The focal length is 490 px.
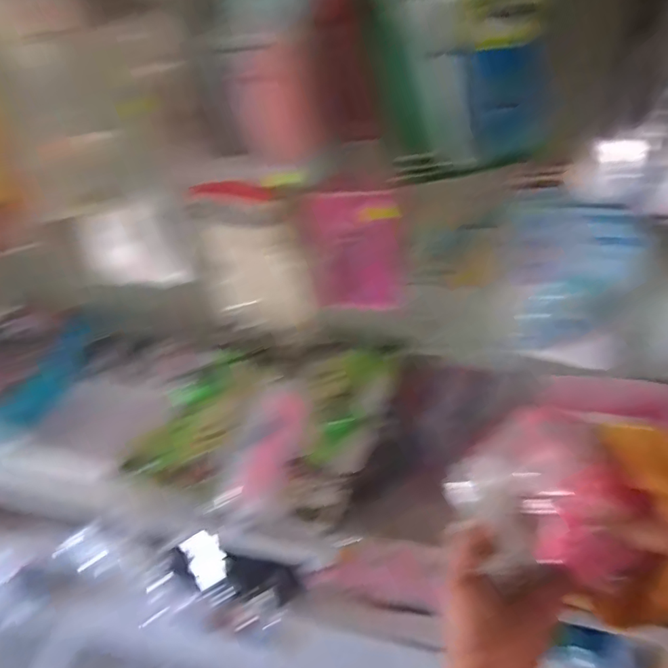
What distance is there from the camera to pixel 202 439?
0.58 m

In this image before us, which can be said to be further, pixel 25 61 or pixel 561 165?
pixel 25 61

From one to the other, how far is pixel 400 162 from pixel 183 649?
1181 millimetres

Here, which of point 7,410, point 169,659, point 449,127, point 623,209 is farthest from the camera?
point 169,659

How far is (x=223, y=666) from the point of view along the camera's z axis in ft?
3.60

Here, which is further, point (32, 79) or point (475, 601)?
point (32, 79)

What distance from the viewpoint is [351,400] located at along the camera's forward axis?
2.044 ft

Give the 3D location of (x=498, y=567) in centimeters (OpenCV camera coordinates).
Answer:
(10.9, 15.4, 32.4)

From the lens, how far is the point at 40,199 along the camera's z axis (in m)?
0.57

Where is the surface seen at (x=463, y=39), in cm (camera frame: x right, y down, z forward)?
(7.7, -17.7, 29.5)

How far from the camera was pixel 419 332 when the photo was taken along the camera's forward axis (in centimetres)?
73.0

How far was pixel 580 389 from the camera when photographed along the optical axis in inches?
25.10

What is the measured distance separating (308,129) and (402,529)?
17.40 inches

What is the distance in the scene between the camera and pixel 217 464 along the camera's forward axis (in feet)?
1.86

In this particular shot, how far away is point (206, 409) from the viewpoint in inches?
23.88

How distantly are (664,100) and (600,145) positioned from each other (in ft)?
0.18

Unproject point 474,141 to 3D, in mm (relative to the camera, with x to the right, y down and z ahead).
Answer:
(96, -132, 337)

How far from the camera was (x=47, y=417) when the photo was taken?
2.487 ft

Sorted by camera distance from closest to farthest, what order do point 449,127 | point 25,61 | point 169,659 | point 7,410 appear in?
point 449,127 < point 25,61 < point 7,410 < point 169,659

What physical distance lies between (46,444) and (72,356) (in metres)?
0.15

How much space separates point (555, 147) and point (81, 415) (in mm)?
733

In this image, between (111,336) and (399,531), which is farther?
(111,336)

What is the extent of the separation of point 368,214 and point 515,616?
389 mm
